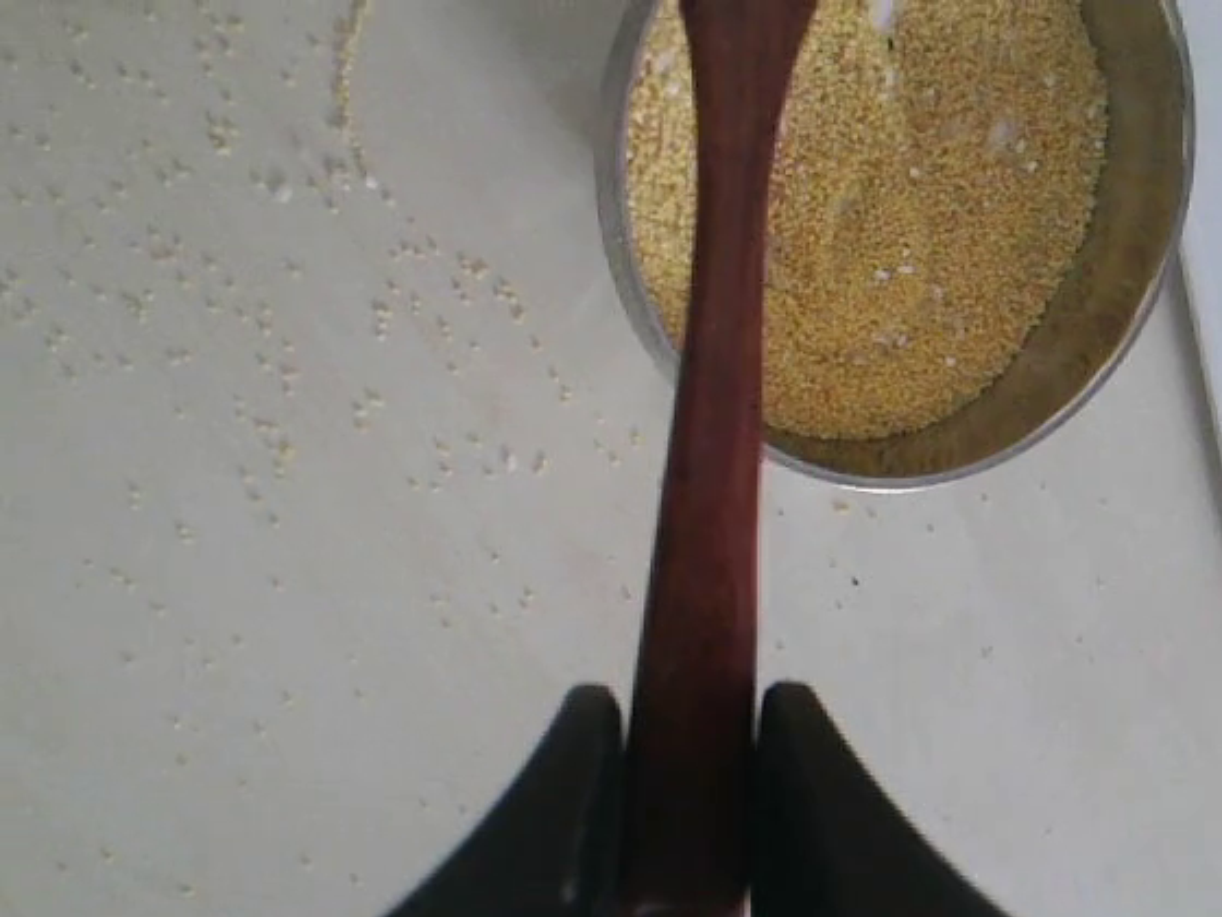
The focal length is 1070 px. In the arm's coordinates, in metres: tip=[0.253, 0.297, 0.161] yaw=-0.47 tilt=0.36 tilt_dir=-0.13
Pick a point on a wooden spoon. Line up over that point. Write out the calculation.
Wooden spoon: at (703, 546)
Spot straight below the gripper: (689, 763)
Gap right in the picture ≈ -0.001 m
Gap up in the picture ≈ 0.026 m
Picture right, in the arm's axes = (cos(yaw), sin(yaw)) = (cos(-0.47), sin(-0.47)) = (0.892, -0.453)
Picture up, in the arm's axes = (-sin(yaw), cos(yaw)) = (0.453, 0.892)
Move = gap right × picture right + gap up × picture up = -0.001 × (0.892, -0.453) + 0.026 × (0.453, 0.892) = (0.011, 0.024) m
New position = tip + move = (0.253, 0.297) + (0.011, 0.024) = (0.264, 0.321) m
Distance to move = √(0.011² + 0.024²) = 0.026 m
Lined up before the move (within 0.02 m)? 0.026 ≥ 0.02, so no
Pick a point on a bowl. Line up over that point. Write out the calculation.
Bowl: at (1140, 271)
Spot straight below the gripper: (689, 763)
Gap right in the picture ≈ 0.150 m
Gap up in the picture ≈ 0.048 m
Picture right, in the arm's axes = (cos(yaw), sin(yaw)) = (cos(-0.47), sin(-0.47)) = (0.892, -0.453)
Picture up, in the arm's axes = (-sin(yaw), cos(yaw)) = (0.453, 0.892)
Move = gap right × picture right + gap up × picture up = 0.150 × (0.892, -0.453) + 0.048 × (0.453, 0.892) = (0.156, -0.025) m
New position = tip + move = (0.253, 0.297) + (0.156, -0.025) = (0.409, 0.272) m
Distance to move = √(0.156² + (-0.025)²) = 0.158 m
Lined up before the move (within 0.02 m)? 0.158 ≥ 0.02, so no
